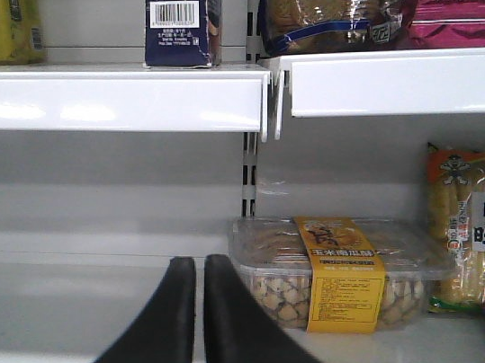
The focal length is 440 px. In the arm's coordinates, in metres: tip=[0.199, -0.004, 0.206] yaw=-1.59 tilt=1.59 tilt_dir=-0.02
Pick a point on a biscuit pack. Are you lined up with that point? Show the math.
Biscuit pack: at (182, 4)
Going straight down, the gripper lands: below the picture
Offset right in the picture ≈ -0.007 m
Offset up in the picture ≈ 0.198 m
Picture right, in the arm's axes = (cos(yaw), sin(yaw)) = (cos(-1.59), sin(-1.59)) = (-0.019, -1.000)
Picture up, in the arm's axes = (-sin(yaw), cos(yaw)) = (1.000, -0.019)
Move = offset right · picture right + offset up · picture up = -0.007 · (-0.019, -1.000) + 0.198 · (1.000, -0.019) = (0.198, 0.003) m
Goal = tip + move = (0.199, -0.004) + (0.198, 0.003) = (0.397, -0.001) m
Distance to move = √(0.198² + 0.003²) = 0.198 m
Lined up (within 0.02 m)? 0.198 ≥ 0.02, so no
